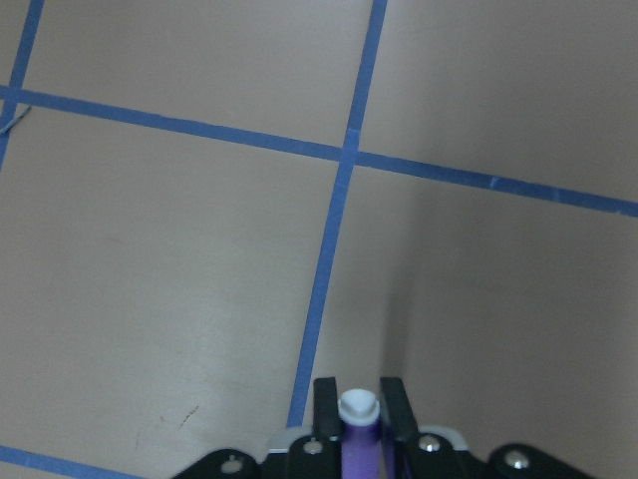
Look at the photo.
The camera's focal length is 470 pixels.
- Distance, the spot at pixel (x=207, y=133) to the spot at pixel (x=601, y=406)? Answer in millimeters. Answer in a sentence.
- The direct distance between the spot at pixel (x=207, y=133) and the spot at pixel (x=601, y=406) works out to 326 millimetres.
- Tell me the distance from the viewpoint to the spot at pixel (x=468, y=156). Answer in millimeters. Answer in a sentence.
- The z-distance from the camera to the spot at pixel (x=468, y=156) is 319 millimetres.
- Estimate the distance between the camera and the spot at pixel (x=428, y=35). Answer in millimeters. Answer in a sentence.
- Measured from the camera, the spot at pixel (x=428, y=35) is 321 millimetres away.
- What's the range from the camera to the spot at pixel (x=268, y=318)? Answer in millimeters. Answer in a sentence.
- The spot at pixel (x=268, y=318) is at a depth of 319 millimetres.
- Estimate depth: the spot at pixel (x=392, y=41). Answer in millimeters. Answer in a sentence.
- Along the camera's viewing axis, the spot at pixel (x=392, y=41) is 322 millimetres out.
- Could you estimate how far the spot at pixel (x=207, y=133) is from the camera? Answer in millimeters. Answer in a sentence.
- Along the camera's viewing axis, the spot at pixel (x=207, y=133) is 324 millimetres out.
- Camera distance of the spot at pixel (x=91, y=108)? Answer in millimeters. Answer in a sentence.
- In this image, the depth of the spot at pixel (x=91, y=108) is roughly 326 millimetres.
